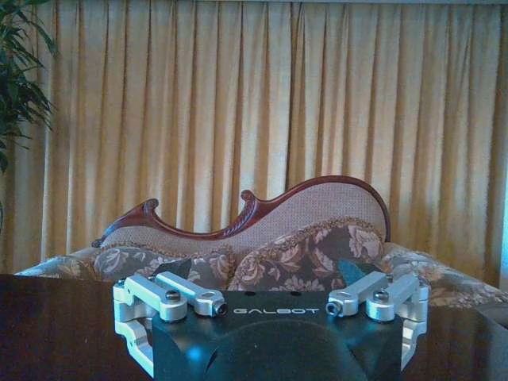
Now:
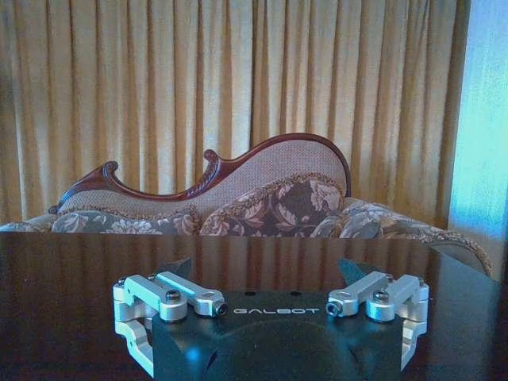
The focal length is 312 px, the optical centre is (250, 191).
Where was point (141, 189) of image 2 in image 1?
[178, 226]
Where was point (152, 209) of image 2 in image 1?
[189, 247]
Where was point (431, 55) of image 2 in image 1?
[474, 97]
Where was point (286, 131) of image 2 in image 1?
[323, 172]
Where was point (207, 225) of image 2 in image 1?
[243, 266]
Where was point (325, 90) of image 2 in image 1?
[362, 132]
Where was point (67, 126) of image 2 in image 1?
[113, 163]
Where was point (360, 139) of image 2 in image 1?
[399, 180]
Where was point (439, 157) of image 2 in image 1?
[486, 201]
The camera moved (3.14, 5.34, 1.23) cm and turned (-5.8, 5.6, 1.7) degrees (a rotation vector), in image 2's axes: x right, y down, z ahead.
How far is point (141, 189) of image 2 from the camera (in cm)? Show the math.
Same point in image 1: (178, 226)
Lens distortion: small
Without the rotation = (178, 226) rotated by (5.8, -5.6, -1.7) degrees = (146, 197)
Parallax in y = 197 − 189 = 8 px, too small to triangulate
Depth ≈ 230.0 cm
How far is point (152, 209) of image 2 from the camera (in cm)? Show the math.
Same point in image 1: (189, 247)
Lens distortion: small
Without the rotation = (189, 247) rotated by (5.8, -5.6, -1.7) degrees = (159, 218)
Parallax in y = 218 − 209 = 9 px, too small to triangulate
Depth ≈ 170.9 cm
